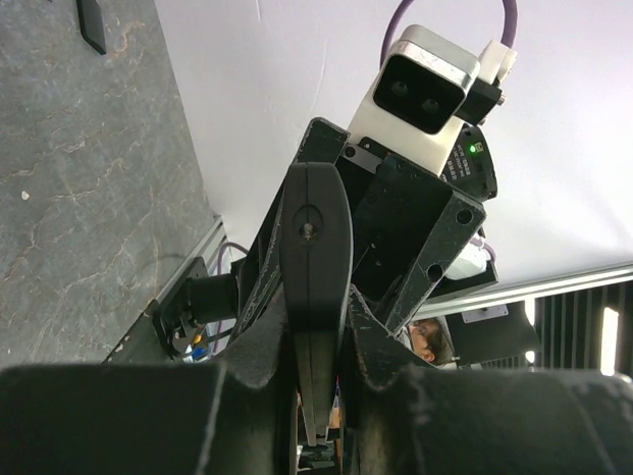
Please report the distance between the lens and point (118, 129). Roughly is fine. Spell it out.
Forty-five centimetres.
Please tell me the depth of point (212, 354) as seen from the camera. Roughly is fine. Spell it out.
Sixty centimetres.
If I'm looking through this camera, how far away is point (141, 238)? Roughly is fine. Spell it out.
Forty-six centimetres.
Range to point (158, 225)? Roughly is fine. Spell it out.
Fifty-two centimetres.
